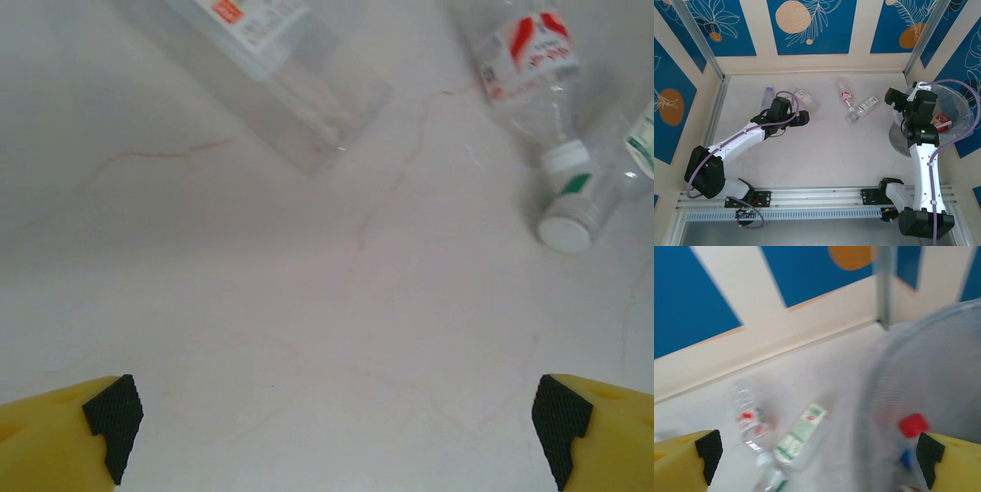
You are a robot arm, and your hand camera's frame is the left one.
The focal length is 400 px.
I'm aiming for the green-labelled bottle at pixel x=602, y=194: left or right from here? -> right
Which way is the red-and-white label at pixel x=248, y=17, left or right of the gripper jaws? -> left
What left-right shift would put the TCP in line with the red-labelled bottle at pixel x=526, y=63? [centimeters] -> right: 14.7 cm
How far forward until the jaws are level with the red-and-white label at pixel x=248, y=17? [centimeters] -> 17.4 cm
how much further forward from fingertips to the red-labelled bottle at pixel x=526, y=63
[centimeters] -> 26.3 cm
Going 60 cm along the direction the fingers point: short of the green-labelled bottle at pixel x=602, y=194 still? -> no
